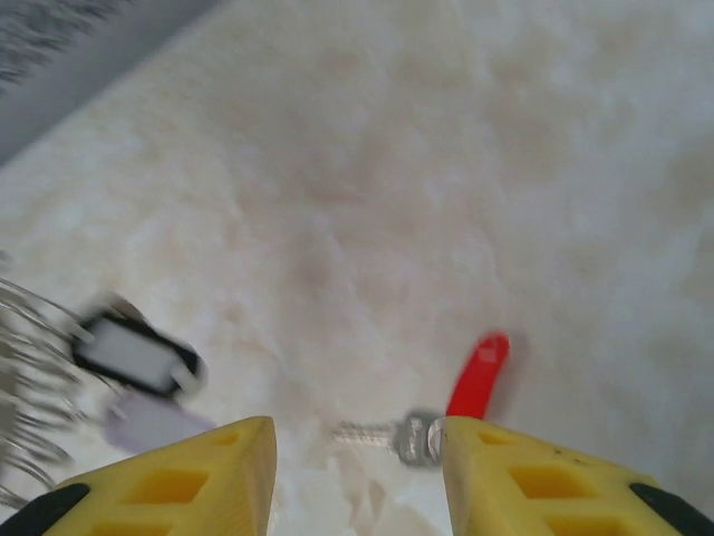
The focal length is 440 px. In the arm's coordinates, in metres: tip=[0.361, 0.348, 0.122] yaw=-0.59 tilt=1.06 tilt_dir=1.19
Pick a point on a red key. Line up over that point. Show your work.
Red key: at (470, 396)
Where the gripper would land: (447, 494)
Offset right in the picture ≈ 0.016 m
Offset up in the picture ≈ 0.036 m
Picture right, in the arm's axes = (cos(yaw), sin(yaw)) = (cos(-0.59), sin(-0.59)) = (0.831, -0.556)
Picture up, in the arm's axes = (-sin(yaw), cos(yaw)) = (0.556, 0.831)
Move = offset right × picture right + offset up × picture up = 0.016 × (0.831, -0.556) + 0.036 × (0.556, 0.831) = (0.033, 0.021) m
Target = tip + move = (0.361, 0.348) + (0.033, 0.021) = (0.394, 0.369) m
Length of the move = √(0.033² + 0.021²) = 0.039 m
Lined up before the move (within 0.02 m)? 0.039 ≥ 0.02, so no
